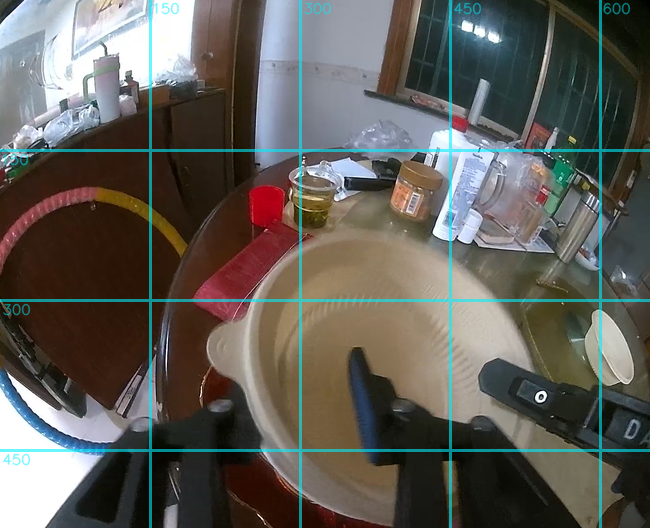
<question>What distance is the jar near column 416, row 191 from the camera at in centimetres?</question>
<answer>38.0cm</answer>
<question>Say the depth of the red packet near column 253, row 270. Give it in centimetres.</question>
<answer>30.0cm</answer>
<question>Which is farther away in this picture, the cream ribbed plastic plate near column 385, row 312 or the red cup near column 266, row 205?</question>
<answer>the red cup</answer>
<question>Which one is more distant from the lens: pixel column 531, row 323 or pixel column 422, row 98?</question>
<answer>pixel column 422, row 98</answer>
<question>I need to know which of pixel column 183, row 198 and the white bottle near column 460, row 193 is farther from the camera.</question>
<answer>pixel column 183, row 198</answer>
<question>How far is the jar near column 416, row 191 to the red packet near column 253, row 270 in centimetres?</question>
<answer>25.9cm</answer>
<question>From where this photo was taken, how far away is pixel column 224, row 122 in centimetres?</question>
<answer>121.3cm</answer>
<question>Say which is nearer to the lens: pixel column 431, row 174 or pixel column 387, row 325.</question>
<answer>pixel column 387, row 325</answer>
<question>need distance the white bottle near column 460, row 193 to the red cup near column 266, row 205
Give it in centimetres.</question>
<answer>28.1cm</answer>
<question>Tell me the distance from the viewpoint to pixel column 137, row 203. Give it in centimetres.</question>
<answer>71.7cm</answer>
